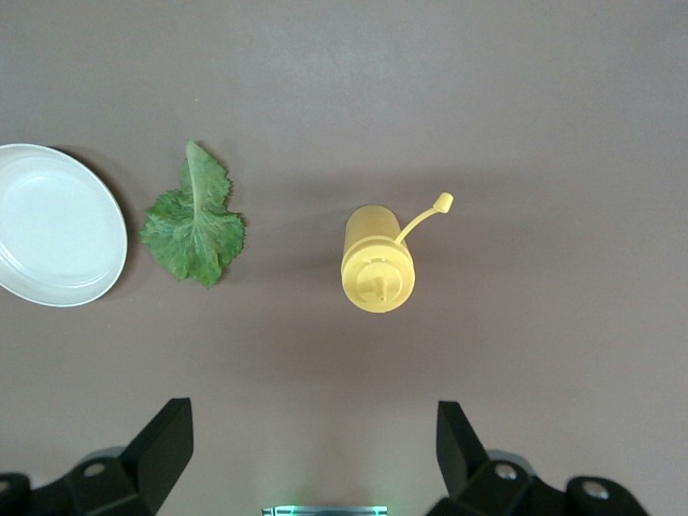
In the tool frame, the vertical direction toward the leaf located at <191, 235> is up.
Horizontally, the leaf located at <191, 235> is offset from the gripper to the left.
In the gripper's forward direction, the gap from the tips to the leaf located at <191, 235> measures 13.4 in.
